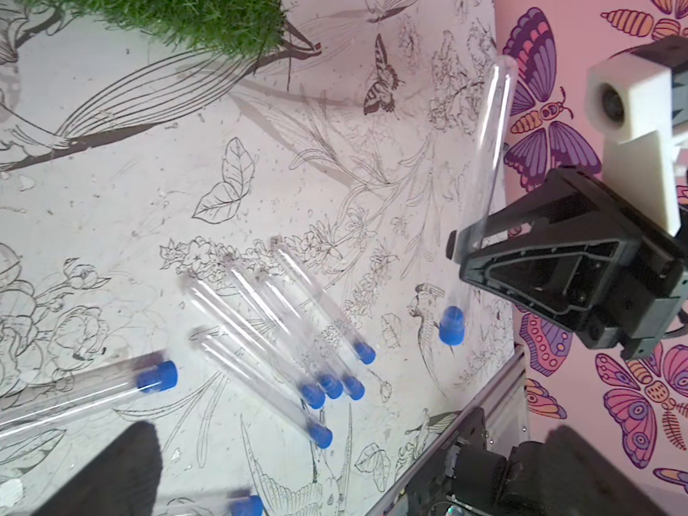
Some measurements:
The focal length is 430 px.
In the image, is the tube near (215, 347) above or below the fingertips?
Above
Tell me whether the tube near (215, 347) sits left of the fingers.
Yes
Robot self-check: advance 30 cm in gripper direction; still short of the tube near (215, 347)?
No
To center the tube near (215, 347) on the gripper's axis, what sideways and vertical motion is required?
Left: 9.6 cm; down: 12.9 cm
